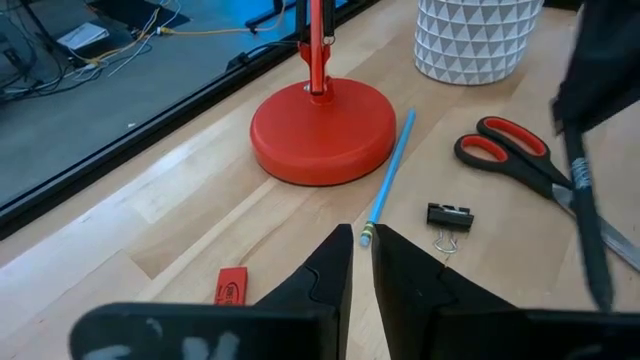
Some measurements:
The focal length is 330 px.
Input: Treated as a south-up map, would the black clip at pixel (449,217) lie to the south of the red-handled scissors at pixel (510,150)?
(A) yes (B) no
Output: B
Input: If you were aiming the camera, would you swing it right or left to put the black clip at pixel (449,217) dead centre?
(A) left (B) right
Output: B
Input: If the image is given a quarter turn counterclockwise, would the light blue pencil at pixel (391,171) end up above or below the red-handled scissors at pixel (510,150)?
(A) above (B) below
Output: B
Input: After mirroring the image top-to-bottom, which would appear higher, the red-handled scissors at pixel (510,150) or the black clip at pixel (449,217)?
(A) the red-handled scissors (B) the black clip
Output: B
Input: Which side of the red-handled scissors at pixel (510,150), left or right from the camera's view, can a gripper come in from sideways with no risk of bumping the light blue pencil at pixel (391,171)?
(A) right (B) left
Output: A
